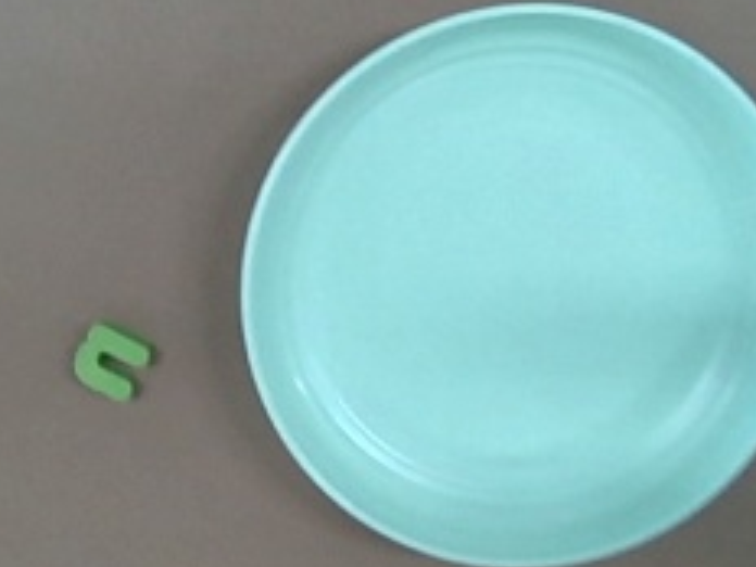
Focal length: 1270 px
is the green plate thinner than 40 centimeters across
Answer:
yes
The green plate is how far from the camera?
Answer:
Maybe 45.5 centimeters.
